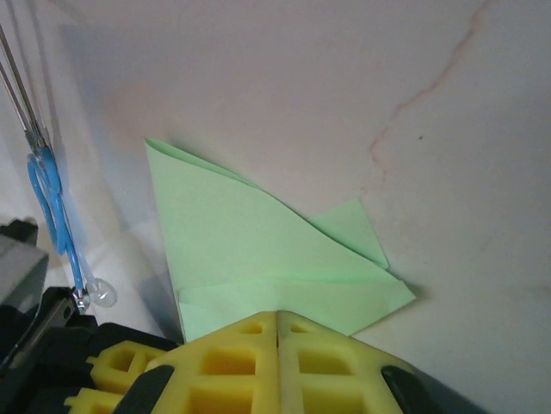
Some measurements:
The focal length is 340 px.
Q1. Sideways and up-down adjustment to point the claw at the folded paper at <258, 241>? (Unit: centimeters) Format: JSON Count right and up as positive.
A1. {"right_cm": -0.6, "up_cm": 2.3}

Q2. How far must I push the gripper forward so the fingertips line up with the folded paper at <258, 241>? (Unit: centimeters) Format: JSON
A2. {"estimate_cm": 0.9}

